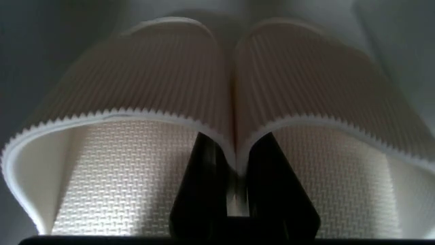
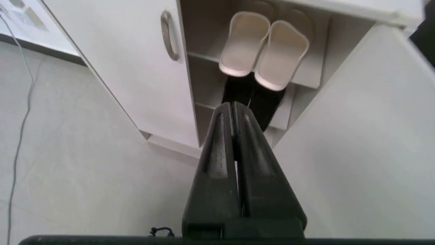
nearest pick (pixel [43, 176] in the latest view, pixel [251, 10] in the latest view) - pixel [251, 10] in the latest view
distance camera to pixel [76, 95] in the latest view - 1143 mm
